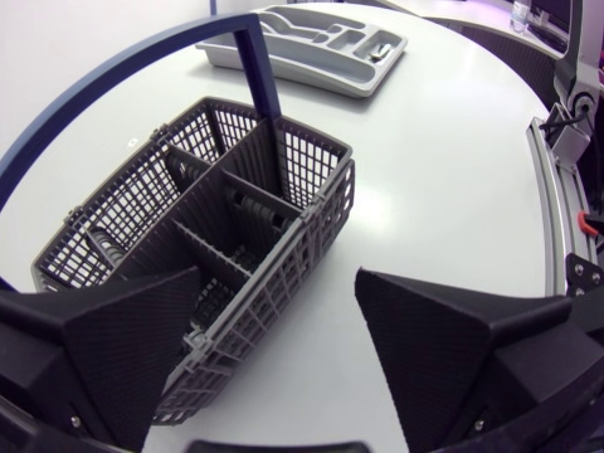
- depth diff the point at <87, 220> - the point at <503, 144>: -17.4 centimeters
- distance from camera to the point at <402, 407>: 8.0 centimeters
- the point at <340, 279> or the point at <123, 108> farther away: the point at <123, 108>
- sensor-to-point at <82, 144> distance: 39.5 centimeters
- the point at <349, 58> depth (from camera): 41.8 centimeters
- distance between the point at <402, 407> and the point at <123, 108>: 59.7 centimeters
